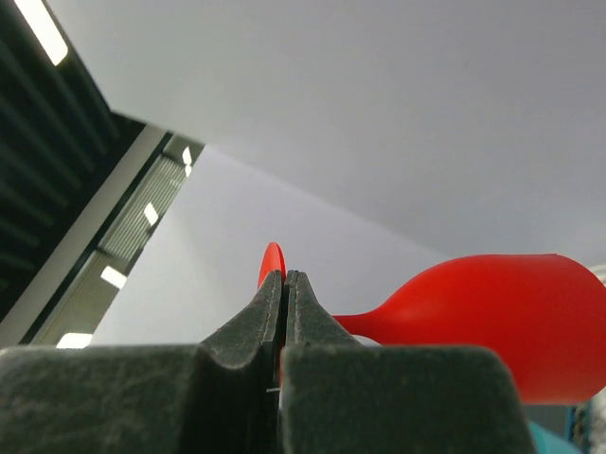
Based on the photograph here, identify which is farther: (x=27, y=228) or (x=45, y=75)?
(x=27, y=228)

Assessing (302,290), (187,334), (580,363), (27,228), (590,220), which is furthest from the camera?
(27,228)

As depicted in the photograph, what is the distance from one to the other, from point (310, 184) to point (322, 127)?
0.837ft

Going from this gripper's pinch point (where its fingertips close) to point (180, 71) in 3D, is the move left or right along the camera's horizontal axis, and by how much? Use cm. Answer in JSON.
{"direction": "left", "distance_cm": 25.2}

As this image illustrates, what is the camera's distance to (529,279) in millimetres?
178

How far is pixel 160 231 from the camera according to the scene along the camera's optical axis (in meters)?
0.93

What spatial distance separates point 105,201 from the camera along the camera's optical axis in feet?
8.41

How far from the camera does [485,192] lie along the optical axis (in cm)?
72.2

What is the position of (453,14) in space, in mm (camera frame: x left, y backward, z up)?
(-179, -445, 261)

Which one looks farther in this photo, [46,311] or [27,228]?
[46,311]

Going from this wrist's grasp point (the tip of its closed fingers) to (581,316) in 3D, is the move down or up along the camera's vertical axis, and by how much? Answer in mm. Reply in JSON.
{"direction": "down", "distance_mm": 21}

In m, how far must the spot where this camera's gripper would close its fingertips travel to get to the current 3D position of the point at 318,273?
0.82

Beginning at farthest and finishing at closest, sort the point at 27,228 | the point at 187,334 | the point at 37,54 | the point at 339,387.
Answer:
1. the point at 27,228
2. the point at 37,54
3. the point at 187,334
4. the point at 339,387

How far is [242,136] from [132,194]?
2.06 m

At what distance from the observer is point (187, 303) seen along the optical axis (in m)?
0.89

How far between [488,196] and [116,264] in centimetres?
241.3

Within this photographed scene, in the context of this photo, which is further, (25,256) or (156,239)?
(25,256)

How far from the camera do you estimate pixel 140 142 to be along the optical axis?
9.026 feet

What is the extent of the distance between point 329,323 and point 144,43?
80.3cm

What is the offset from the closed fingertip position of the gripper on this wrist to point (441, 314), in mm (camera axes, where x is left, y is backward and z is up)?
(-68, -21, -20)

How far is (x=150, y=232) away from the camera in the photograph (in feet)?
8.50

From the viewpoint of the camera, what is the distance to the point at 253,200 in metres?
0.99

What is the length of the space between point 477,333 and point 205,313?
0.80m

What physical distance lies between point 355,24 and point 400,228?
0.59 m

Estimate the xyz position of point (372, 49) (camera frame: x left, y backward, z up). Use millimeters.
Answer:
(-97, -536, 262)

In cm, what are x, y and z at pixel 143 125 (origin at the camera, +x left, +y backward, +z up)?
(122.7, -278.8, 78.9)

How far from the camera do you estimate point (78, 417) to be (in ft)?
0.10
